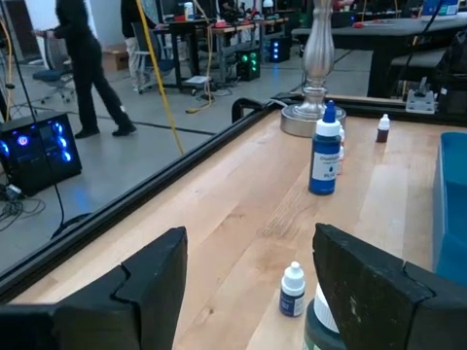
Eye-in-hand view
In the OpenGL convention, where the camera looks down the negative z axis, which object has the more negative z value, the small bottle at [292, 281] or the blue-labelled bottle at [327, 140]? the blue-labelled bottle
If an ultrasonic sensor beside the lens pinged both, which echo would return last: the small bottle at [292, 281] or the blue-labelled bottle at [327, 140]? the blue-labelled bottle
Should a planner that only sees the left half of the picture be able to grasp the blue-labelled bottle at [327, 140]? no
